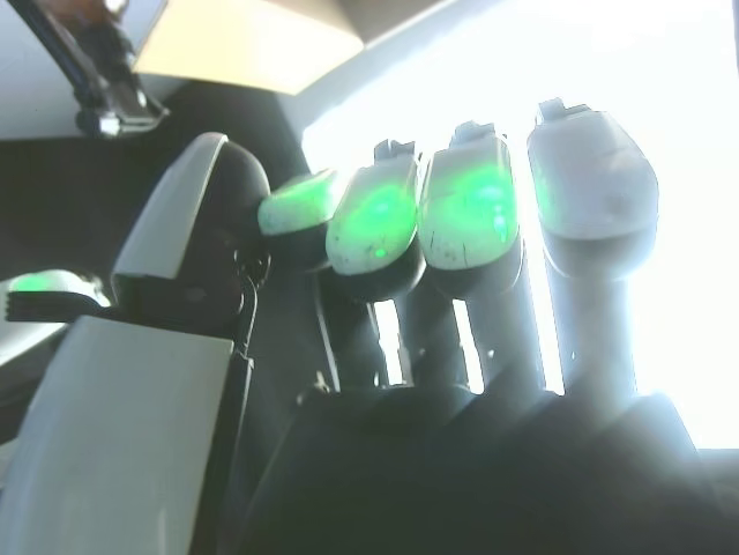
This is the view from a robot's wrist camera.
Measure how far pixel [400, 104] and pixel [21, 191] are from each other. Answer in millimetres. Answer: Around 538mm.
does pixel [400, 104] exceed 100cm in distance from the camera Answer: No.
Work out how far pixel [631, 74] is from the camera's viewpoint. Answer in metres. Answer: Around 0.402m.
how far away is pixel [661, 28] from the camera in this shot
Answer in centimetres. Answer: Around 38.2cm.
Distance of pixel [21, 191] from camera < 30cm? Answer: No.
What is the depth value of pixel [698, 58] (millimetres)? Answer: Around 384mm.
